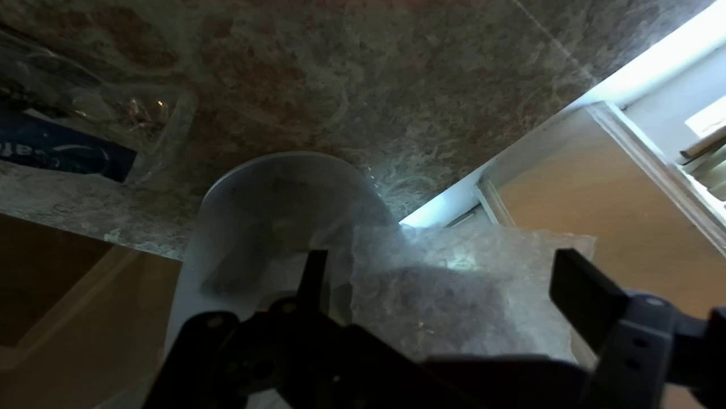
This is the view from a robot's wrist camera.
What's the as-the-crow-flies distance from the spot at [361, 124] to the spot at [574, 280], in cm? about 23.4 cm
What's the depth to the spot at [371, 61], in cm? about 29.9 cm
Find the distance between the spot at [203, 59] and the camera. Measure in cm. about 26.5 cm
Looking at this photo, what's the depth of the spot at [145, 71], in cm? about 26.1 cm
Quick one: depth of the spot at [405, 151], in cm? about 38.1 cm
